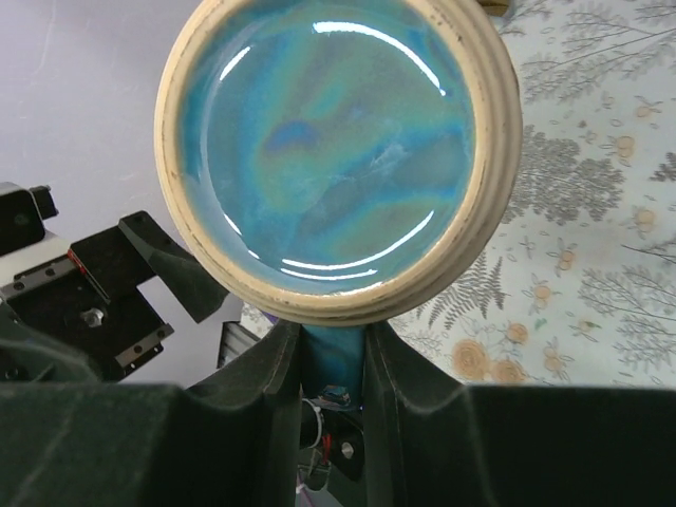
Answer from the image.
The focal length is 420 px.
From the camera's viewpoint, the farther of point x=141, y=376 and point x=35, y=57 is point x=141, y=376.
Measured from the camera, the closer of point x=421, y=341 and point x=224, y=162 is point x=224, y=162.
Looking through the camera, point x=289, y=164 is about 9.4 cm away.
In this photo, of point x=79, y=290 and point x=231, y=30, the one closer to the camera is point x=231, y=30.
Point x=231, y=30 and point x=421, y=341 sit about 40.4 cm from each other.
